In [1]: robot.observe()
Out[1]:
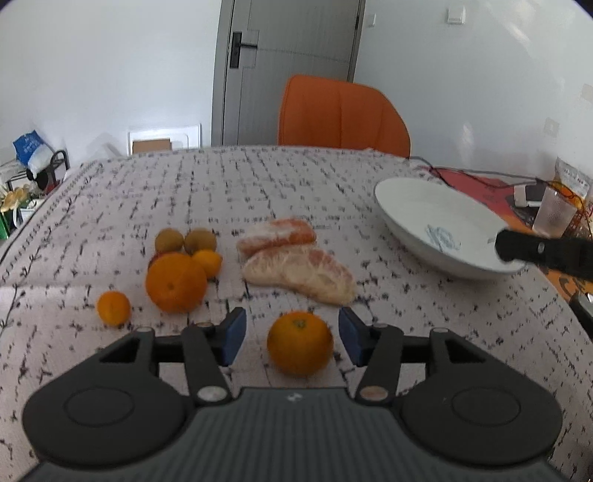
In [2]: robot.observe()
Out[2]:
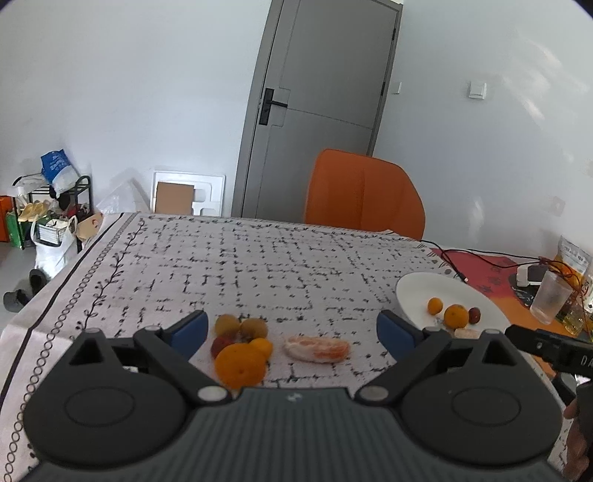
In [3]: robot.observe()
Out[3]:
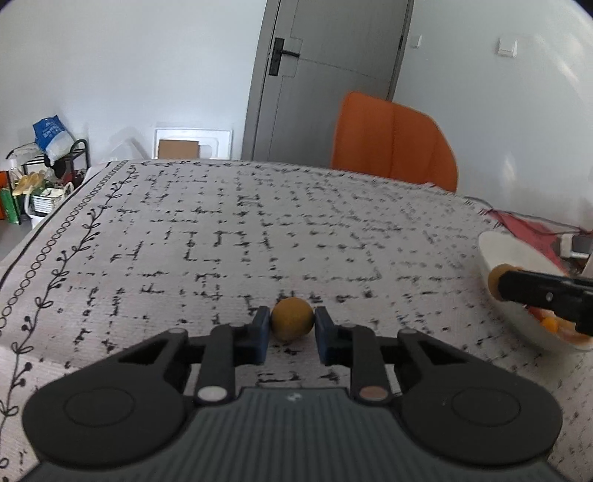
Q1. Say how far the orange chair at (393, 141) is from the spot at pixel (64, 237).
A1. It's about 81.7cm.

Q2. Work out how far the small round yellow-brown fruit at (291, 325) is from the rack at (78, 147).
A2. About 182.8cm.

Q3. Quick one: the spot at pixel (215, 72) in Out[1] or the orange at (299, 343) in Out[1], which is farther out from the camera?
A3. The spot at pixel (215, 72) in Out[1] lies farther out.

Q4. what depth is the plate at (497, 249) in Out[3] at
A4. 27.8cm, roughly.

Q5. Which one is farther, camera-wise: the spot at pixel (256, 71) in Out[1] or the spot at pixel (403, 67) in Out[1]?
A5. the spot at pixel (256, 71) in Out[1]

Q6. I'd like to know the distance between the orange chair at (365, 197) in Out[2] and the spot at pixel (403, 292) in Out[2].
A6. Looks like 60.5cm.

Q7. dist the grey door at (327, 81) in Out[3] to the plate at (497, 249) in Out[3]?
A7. Approximately 149.6cm.

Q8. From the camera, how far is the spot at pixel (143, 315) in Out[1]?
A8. About 17.2cm from the camera.

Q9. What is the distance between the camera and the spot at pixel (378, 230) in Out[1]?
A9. Roughly 30.3cm.

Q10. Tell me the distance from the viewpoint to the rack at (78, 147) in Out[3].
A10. Somewhere near 121.8cm.

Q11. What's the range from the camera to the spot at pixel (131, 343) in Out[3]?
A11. The spot at pixel (131, 343) in Out[3] sits about 13.2cm away.

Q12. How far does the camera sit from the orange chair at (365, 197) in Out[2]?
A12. About 91.3cm.

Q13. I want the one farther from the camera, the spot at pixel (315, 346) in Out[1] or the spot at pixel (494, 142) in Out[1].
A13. The spot at pixel (494, 142) in Out[1] is the farther one.

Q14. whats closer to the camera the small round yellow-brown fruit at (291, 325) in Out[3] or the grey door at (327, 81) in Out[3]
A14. The small round yellow-brown fruit is closer to the camera.

